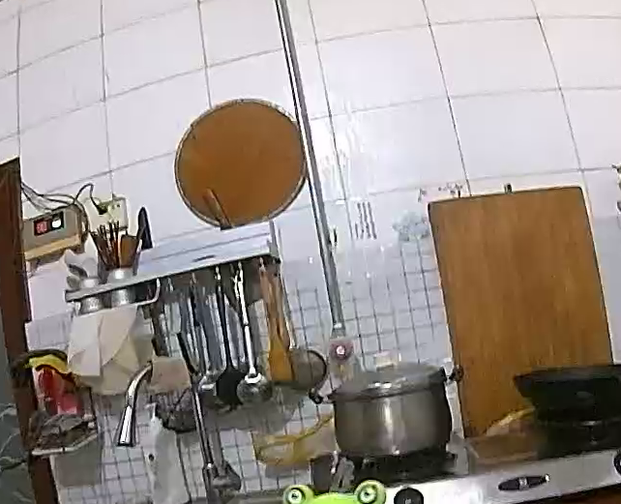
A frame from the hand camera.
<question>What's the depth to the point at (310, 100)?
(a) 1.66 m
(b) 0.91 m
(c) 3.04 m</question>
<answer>a</answer>
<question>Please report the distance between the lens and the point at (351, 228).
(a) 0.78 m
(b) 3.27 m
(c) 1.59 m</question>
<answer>c</answer>
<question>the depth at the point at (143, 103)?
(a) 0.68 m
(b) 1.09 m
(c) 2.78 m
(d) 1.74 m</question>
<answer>d</answer>
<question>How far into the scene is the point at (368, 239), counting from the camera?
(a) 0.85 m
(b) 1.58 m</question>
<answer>b</answer>
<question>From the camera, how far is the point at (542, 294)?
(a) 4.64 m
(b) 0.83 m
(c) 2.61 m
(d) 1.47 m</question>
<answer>d</answer>
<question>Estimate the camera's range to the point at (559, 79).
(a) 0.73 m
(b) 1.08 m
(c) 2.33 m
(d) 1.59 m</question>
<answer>d</answer>
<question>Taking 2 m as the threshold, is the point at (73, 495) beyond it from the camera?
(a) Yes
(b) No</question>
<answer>b</answer>
